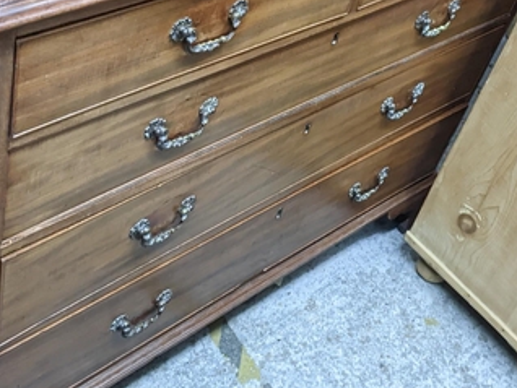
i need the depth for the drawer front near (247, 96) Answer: The drawer front near (247, 96) sits about 182.6 cm away.
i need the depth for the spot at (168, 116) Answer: The spot at (168, 116) sits about 172.1 cm away.
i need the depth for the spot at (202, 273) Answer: The spot at (202, 273) sits about 208.5 cm away.
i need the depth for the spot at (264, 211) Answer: The spot at (264, 211) sits about 209.2 cm away.
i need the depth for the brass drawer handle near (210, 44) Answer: The brass drawer handle near (210, 44) sits about 165.8 cm away.
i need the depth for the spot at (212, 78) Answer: The spot at (212, 78) sits about 173.6 cm away.
